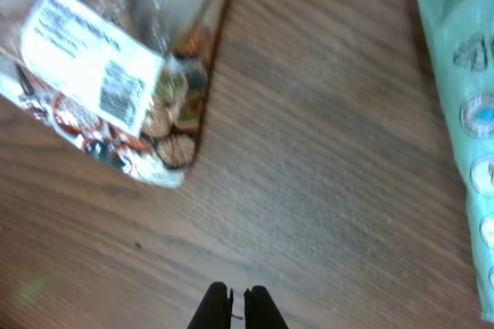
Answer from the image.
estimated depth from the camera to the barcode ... 13.2cm.
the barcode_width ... 1.5cm.
